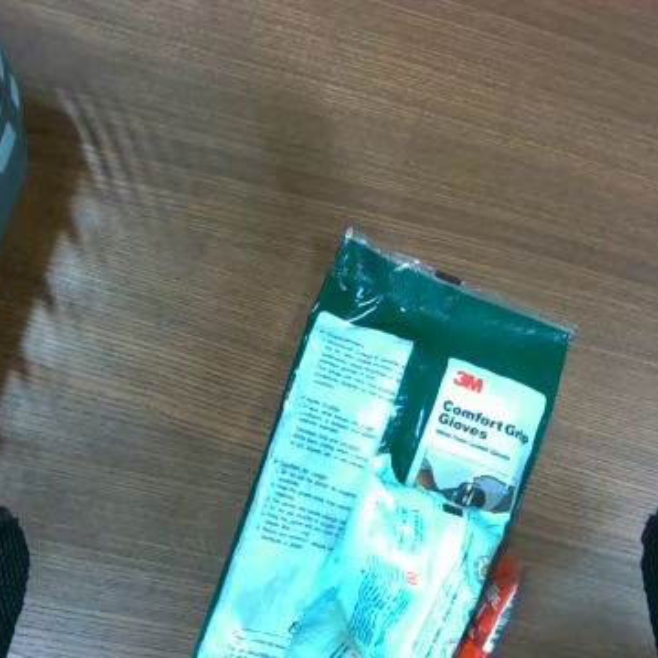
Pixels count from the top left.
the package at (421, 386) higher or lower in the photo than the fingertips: higher
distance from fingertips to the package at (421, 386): 21 centimetres
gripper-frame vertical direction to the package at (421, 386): down
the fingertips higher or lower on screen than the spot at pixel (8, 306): lower
